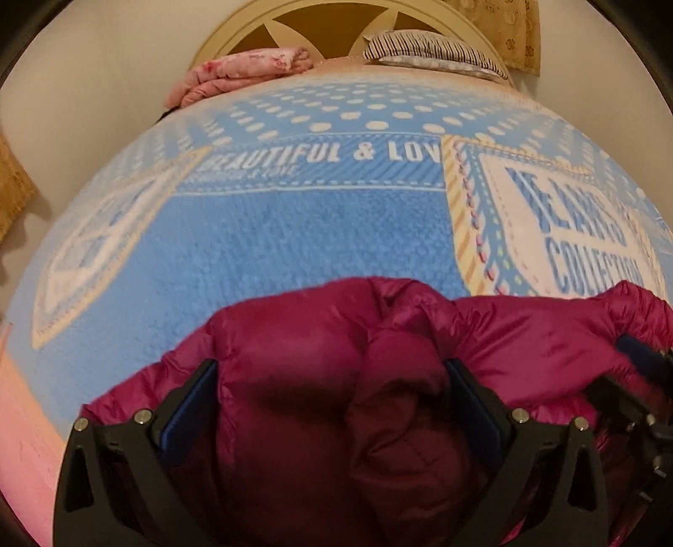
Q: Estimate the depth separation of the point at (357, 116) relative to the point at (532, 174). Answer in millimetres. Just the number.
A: 102
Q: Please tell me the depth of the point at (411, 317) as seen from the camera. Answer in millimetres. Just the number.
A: 105
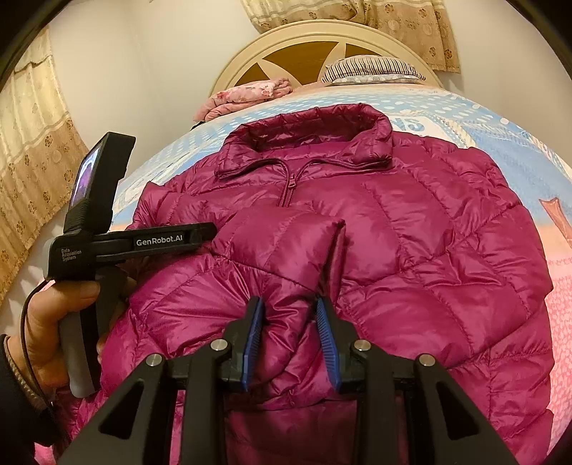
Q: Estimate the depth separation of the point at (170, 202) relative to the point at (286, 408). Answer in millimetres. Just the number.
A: 140
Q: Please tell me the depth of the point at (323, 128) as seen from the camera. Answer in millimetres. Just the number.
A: 279
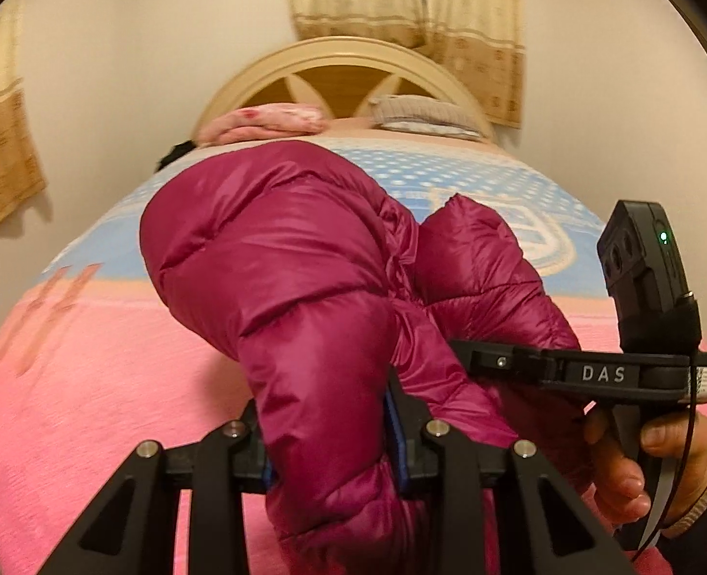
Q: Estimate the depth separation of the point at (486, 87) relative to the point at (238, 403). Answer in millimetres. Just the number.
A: 1160
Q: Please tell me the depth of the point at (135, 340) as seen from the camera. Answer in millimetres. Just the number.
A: 272
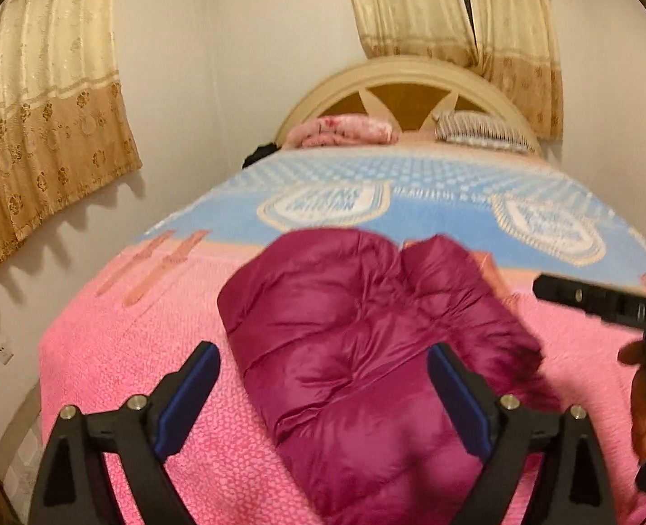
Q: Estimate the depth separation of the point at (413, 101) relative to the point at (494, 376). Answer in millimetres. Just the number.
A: 1302
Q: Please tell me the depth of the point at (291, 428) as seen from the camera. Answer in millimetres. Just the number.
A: 159
